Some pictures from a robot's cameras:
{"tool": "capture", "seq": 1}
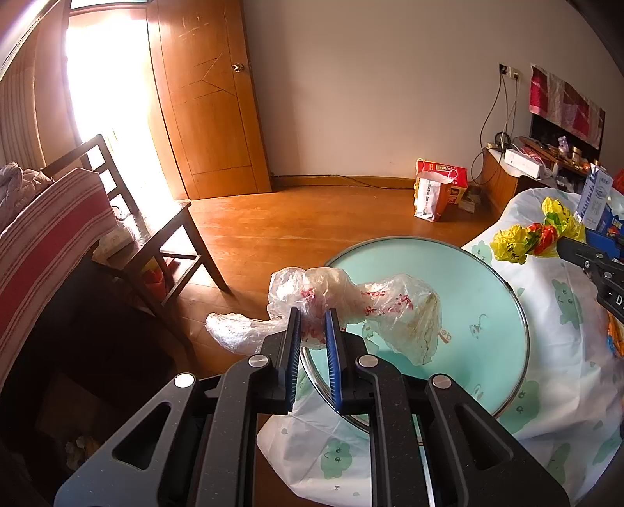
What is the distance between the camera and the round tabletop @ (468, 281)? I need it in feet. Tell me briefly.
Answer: The round tabletop @ (468, 281) sits 0.8 feet from the camera.
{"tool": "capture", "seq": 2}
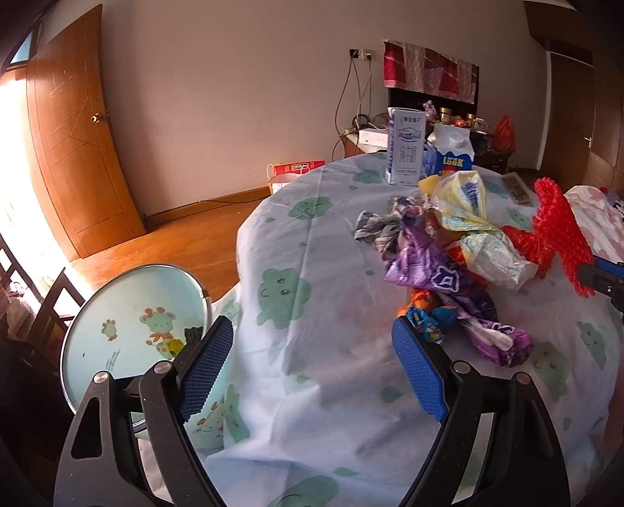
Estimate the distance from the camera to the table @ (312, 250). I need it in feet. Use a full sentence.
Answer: The picture puts the table @ (312, 250) at a depth of 0.8 feet.
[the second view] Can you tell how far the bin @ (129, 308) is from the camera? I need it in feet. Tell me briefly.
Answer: The bin @ (129, 308) appears at a camera distance of 0.9 feet.
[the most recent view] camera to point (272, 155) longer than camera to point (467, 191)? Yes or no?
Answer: yes
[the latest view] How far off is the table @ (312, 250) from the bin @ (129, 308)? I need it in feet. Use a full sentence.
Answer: The Euclidean distance from the bin @ (129, 308) to the table @ (312, 250) measures 0.9 feet.
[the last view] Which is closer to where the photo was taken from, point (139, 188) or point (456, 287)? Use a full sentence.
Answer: Of the two, point (139, 188) and point (456, 287), the one nearest the camera is point (456, 287).
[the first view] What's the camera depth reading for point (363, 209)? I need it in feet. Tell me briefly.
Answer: The distance from the camera to point (363, 209) is 4.8 feet.
